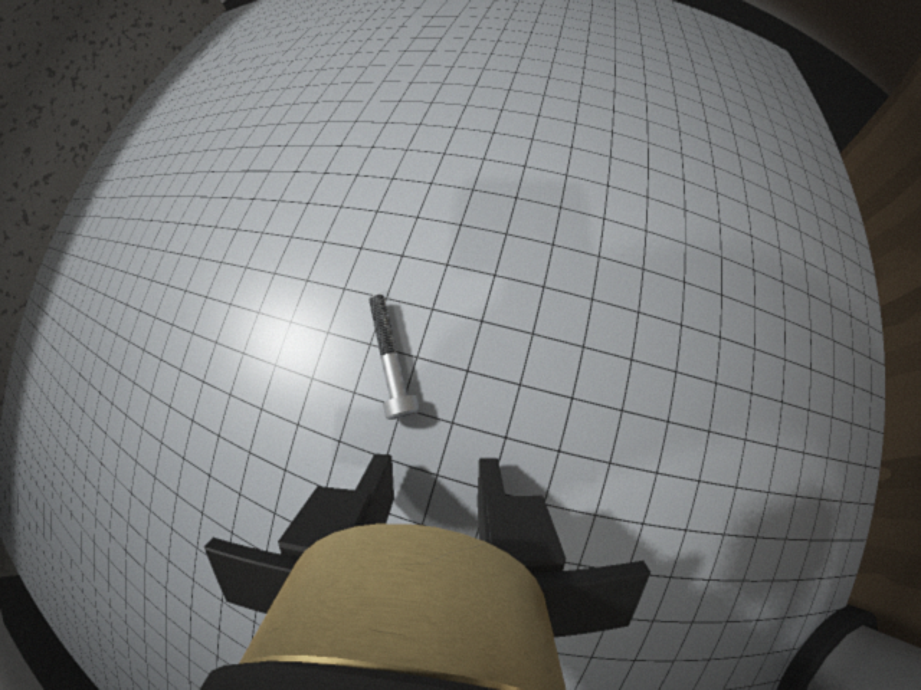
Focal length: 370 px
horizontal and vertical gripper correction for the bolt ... Left 2.0 cm, up 4.5 cm.
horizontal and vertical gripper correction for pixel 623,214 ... Right 9.7 cm, up 11.9 cm.
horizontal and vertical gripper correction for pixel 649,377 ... Right 9.7 cm, up 3.9 cm.
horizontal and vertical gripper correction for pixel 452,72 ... Right 0.4 cm, up 24.2 cm.
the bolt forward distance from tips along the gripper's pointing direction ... 1.7 cm.
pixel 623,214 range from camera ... 17.7 cm.
